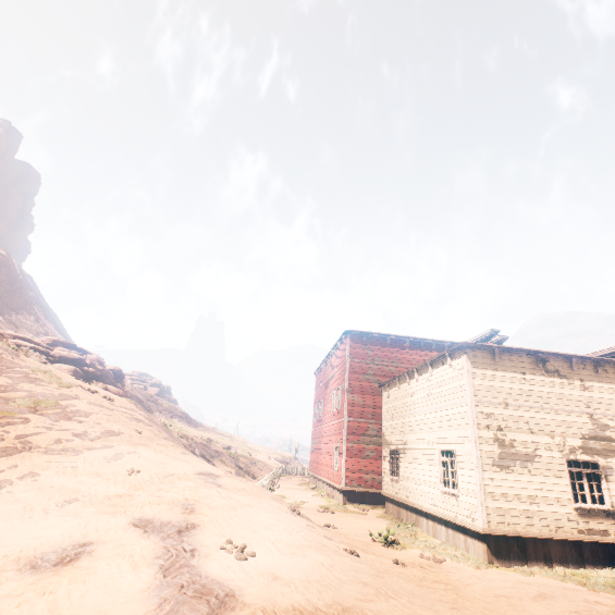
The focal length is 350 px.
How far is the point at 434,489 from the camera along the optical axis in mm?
14704

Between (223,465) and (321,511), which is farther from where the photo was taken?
(223,465)

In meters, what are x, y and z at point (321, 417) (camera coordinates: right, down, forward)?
(1.34, 10.18, 32.38)

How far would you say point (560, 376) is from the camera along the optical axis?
1367cm

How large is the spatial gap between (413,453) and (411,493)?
5.89ft

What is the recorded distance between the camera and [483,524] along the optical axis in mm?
11389

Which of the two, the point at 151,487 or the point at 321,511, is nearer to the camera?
the point at 151,487

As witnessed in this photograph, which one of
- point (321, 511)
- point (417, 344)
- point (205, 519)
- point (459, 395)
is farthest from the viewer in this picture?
point (417, 344)

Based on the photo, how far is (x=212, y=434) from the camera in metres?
58.4

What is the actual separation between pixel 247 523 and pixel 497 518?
8236 mm

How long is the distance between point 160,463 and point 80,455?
7.62 ft

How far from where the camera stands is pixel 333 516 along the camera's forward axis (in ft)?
57.7

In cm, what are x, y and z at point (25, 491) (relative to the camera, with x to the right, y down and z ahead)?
(-651, 426, 820)

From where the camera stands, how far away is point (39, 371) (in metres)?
15.5

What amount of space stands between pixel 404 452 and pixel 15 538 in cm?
1594

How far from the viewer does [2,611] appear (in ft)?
16.2

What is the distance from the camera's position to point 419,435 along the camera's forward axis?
1664cm

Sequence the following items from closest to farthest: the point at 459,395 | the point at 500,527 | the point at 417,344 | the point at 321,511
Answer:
the point at 500,527
the point at 459,395
the point at 321,511
the point at 417,344

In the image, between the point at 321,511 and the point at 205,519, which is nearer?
the point at 205,519

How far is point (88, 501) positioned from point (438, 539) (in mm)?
12862

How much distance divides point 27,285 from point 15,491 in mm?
70727

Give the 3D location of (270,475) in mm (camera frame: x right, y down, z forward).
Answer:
(-2955, 13558, 28460)

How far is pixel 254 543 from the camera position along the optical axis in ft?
26.5
